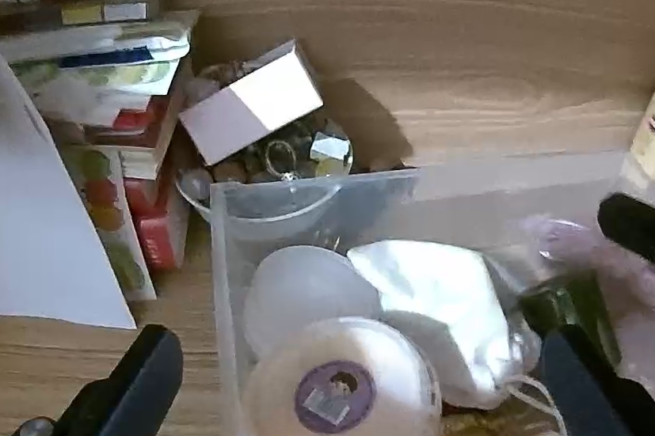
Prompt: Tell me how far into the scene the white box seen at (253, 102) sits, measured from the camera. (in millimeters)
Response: Its depth is about 244 millimeters.

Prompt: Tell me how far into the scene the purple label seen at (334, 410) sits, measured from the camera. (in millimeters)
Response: Its depth is about 151 millimeters.

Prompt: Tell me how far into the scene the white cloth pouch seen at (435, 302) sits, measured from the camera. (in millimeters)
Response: Its depth is about 204 millimeters.

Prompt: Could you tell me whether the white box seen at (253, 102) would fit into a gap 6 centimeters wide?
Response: yes

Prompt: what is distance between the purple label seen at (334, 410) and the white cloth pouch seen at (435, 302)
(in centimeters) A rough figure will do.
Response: About 7 centimeters apart.

